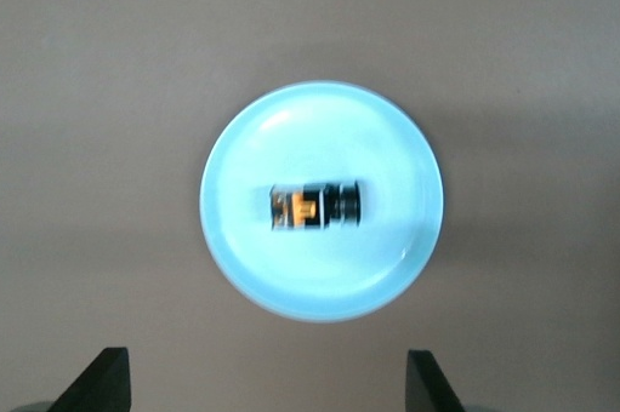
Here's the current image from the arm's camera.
Ignoring left-right and up-down, how far ahead of the fingers along the gripper's pointing direction is the switch at (314,206)? 18.0 centimeters
For alignment with the switch at (314,206), how should the TCP move across and up or down in its own frame? Right: 2.2 centimeters, up: 4.0 centimeters
